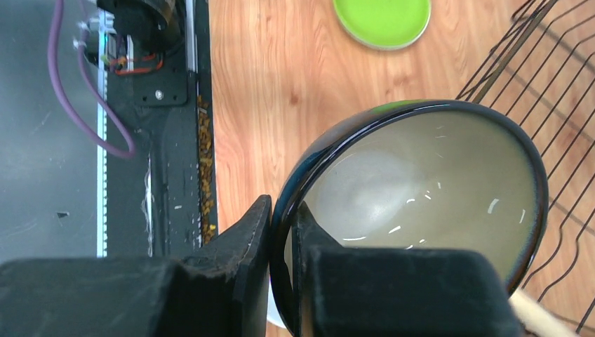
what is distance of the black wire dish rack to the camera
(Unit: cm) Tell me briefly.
Somewhere near 47.6 cm.

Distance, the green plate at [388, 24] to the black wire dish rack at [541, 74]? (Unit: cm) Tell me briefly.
Approximately 26.2 cm.

